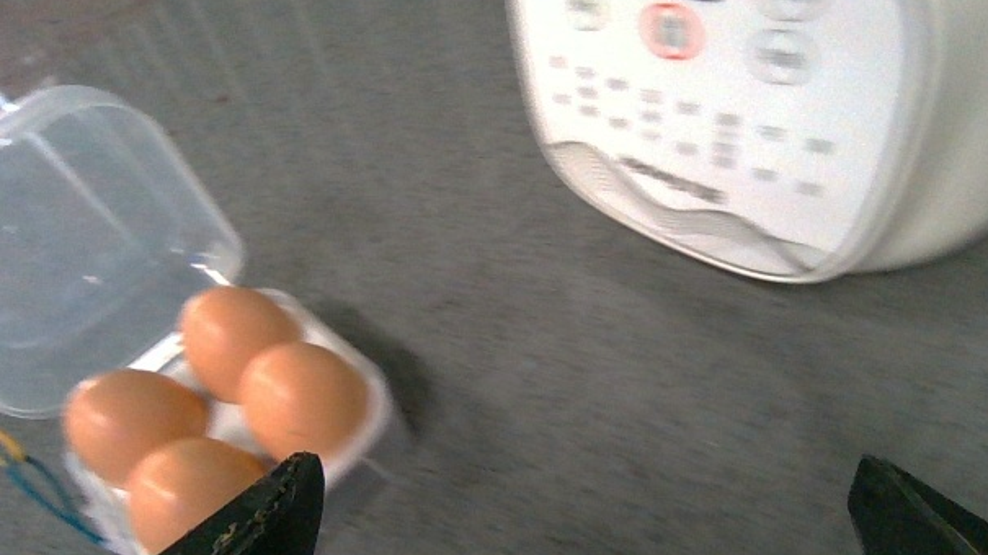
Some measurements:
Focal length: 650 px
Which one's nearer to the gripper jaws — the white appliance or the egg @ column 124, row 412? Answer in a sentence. For the white appliance versus the egg @ column 124, row 412, the item nearer the tool tip is the white appliance.
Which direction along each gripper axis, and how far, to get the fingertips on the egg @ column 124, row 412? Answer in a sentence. The fingertips will meet the egg @ column 124, row 412 after a gripper-frame move of 0.148 m to the left, 0.068 m down and 0.105 m forward.
